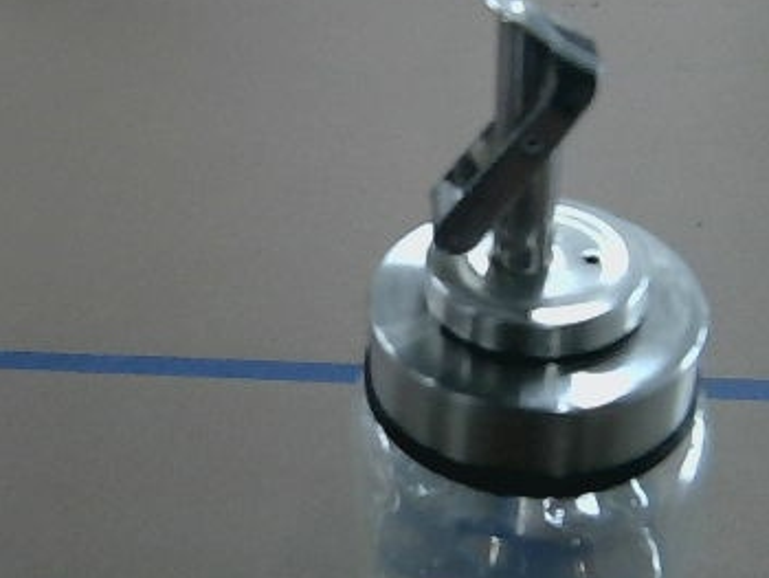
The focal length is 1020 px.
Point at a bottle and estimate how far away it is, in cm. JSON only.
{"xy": [532, 420], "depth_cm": 13.8}
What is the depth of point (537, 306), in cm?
14.1
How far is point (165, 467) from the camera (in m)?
0.35
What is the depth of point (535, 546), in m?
0.15
